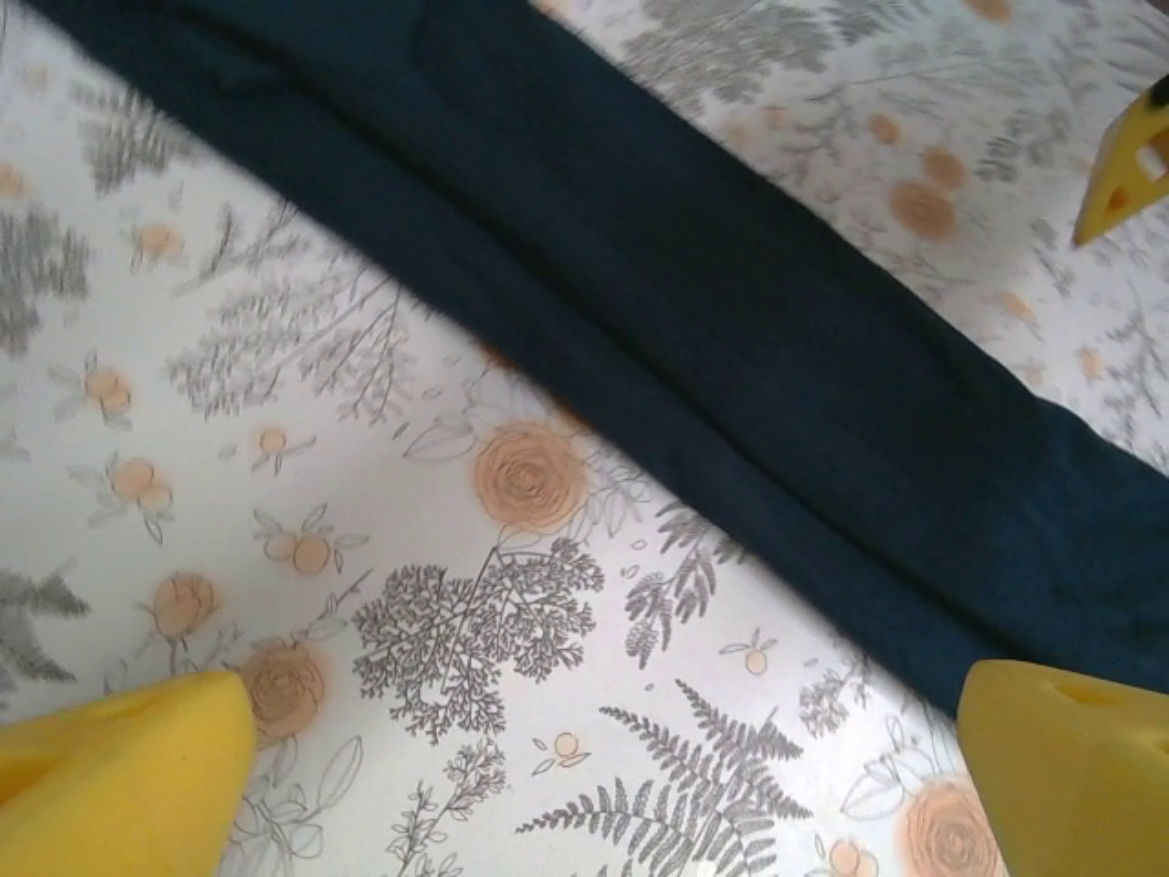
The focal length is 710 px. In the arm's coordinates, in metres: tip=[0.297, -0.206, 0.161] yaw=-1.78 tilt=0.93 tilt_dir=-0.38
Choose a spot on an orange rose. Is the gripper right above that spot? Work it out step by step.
Orange rose: pixel (282, 675)
Where the gripper would land: (500, 754)
Offset right in the image ≈ -0.067 m
Offset up in the image ≈ 0.022 m
Image right, in the arm's axes = (cos(yaw), sin(yaw)) = (cos(-1.78), sin(-1.78)) = (-0.208, -0.978)
Image up, in the arm's axes = (-sin(yaw), cos(yaw)) = (0.978, -0.208)
Move = offset right × image right + offset up × image up = -0.067 × (-0.208, -0.978) + 0.022 × (0.978, -0.208) = (0.035, 0.061) m
Target = tip + move = (0.297, -0.206) + (0.035, 0.061) = (0.332, -0.145) m
Distance to move = √(0.035² + 0.061²) = 0.070 m
Lined up (within 0.02 m)? 0.070 ≥ 0.02, so no
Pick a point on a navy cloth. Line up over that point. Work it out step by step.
Navy cloth: pixel (943, 510)
Where the gripper would land: (500, 754)
Offset right in the image ≈ 0.173 m
Offset up in the image ≈ 0.089 m
Image right, in the arm's axes = (cos(yaw), sin(yaw)) = (cos(-1.78), sin(-1.78)) = (-0.208, -0.978)
Image up, in the arm's axes = (-sin(yaw), cos(yaw)) = (0.978, -0.208)
Move = offset right × image right + offset up × image up = 0.173 × (-0.208, -0.978) + 0.089 × (0.978, -0.208) = (0.051, -0.188) m
Target = tip + move = (0.297, -0.206) + (0.051, -0.188) = (0.348, -0.394) m
Distance to move = √(0.051² + (-0.188)²) = 0.195 m
Lined up already (within 0.02 m)? 0.195 ≥ 0.02, so no
